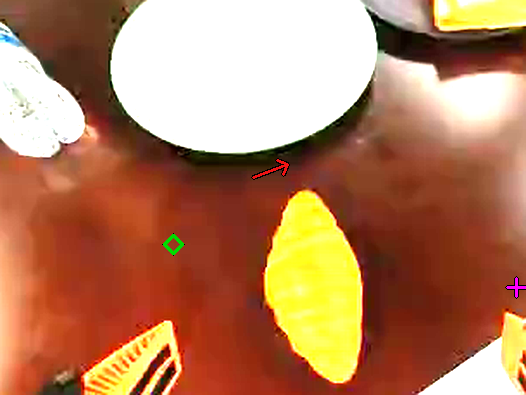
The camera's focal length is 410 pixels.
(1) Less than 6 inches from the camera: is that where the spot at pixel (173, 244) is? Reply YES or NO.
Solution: NO
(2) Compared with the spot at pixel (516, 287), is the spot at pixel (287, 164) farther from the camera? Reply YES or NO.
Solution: YES
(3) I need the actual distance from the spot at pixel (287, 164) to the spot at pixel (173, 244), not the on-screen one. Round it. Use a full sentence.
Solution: Going straight from the spot at pixel (287, 164) to the spot at pixel (173, 244) covers 5 inches.
